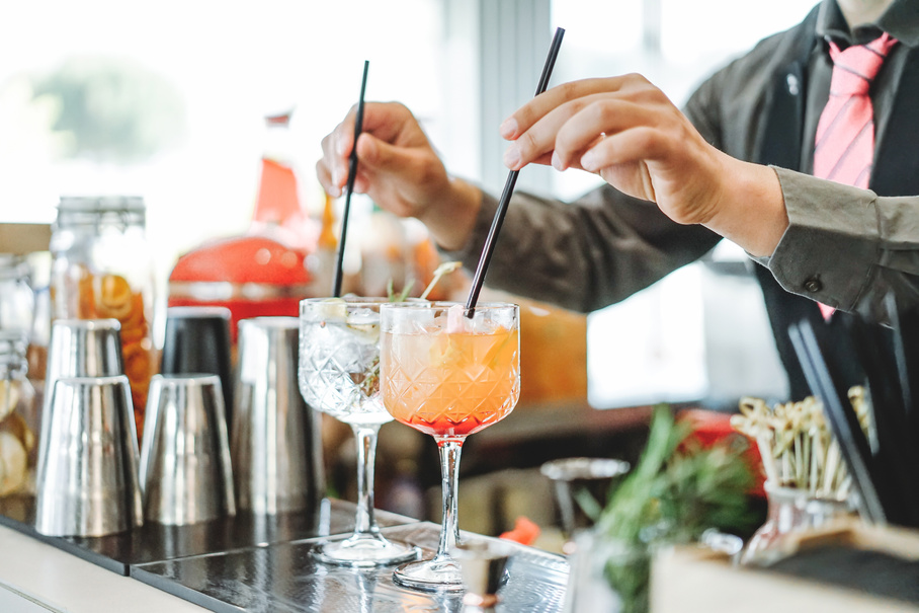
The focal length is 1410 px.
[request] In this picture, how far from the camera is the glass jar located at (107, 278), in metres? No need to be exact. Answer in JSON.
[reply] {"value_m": 1.34}
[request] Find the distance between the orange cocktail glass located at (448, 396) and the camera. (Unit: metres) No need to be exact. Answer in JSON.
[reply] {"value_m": 1.04}
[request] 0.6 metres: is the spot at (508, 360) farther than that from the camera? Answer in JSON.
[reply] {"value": true}
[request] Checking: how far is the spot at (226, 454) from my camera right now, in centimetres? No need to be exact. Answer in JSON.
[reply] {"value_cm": 123}
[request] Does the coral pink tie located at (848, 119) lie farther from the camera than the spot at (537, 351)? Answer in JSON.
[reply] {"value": false}
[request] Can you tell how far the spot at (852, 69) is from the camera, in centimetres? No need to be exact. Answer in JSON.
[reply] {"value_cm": 143}
